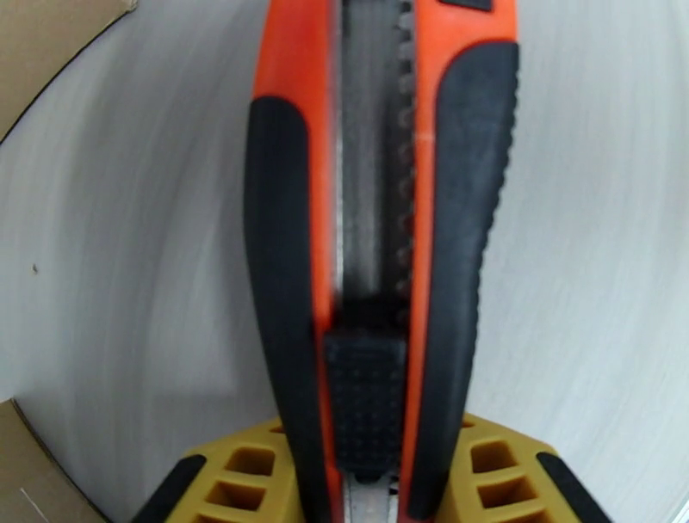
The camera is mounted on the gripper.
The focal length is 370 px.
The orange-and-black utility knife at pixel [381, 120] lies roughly 8cm from the fingertips.
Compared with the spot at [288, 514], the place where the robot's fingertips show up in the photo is higher.
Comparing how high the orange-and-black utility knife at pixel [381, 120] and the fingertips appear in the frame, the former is higher.
